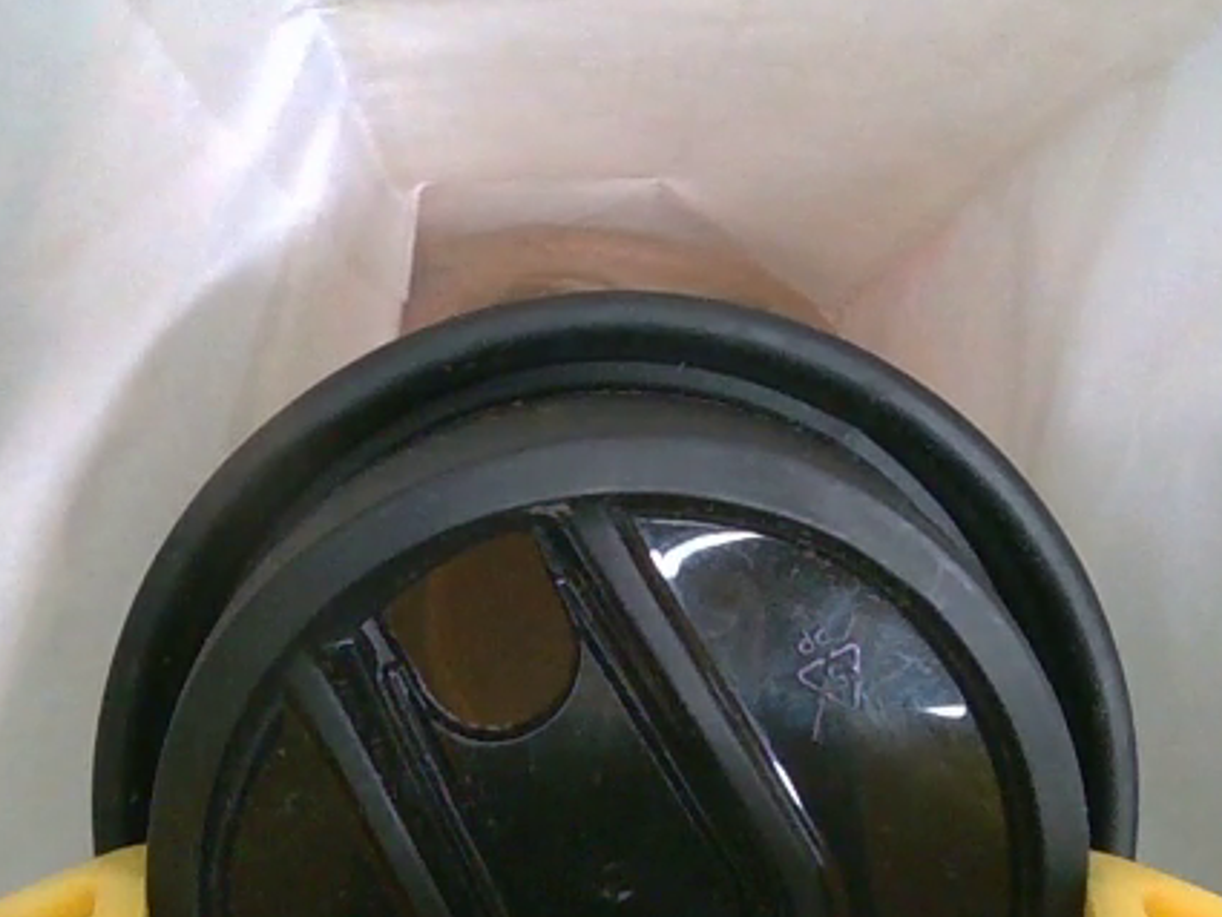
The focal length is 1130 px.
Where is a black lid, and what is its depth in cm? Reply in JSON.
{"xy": [619, 823], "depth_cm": 7.8}
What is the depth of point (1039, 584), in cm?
8.9
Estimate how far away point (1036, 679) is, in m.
0.076
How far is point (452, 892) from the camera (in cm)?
7.8
